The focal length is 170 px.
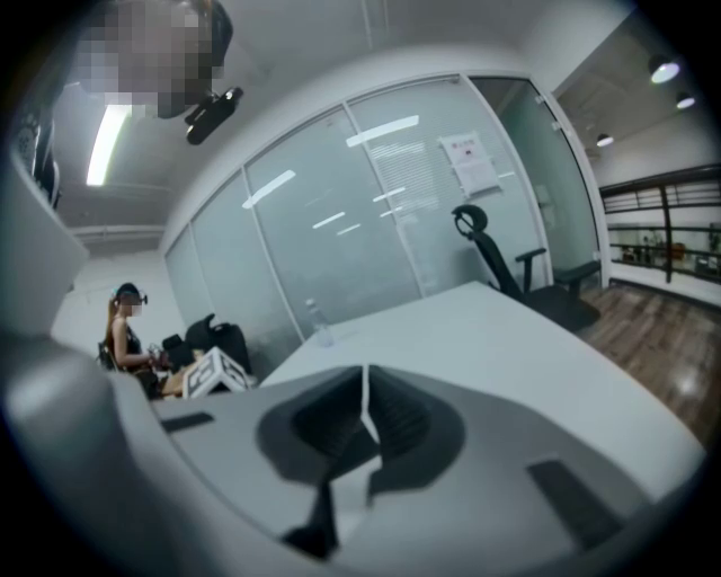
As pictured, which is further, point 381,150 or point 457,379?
point 381,150

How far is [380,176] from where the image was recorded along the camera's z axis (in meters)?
1.085

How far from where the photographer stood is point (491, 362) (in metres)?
0.305

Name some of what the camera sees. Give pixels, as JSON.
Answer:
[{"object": "person", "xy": [127, 328]}]

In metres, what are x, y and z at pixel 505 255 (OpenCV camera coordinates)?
(1.028, -0.219, 1.028)

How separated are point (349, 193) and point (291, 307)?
1049 millimetres

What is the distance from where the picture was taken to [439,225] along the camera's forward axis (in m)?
1.083

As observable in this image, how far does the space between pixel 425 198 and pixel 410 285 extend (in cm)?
62.2

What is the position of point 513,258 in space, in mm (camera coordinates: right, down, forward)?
(1100, -197, 1017)

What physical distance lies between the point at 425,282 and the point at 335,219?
80.4cm

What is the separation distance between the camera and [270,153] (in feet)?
3.889

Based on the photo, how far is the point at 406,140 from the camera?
1000mm

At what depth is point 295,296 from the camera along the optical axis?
1.382m

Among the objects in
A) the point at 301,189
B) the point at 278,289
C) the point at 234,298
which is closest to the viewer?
the point at 301,189

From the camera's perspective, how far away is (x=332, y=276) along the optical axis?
1.288 metres

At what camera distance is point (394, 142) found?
40.05 inches

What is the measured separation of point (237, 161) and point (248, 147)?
0.191 meters

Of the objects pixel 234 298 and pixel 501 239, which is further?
pixel 234 298
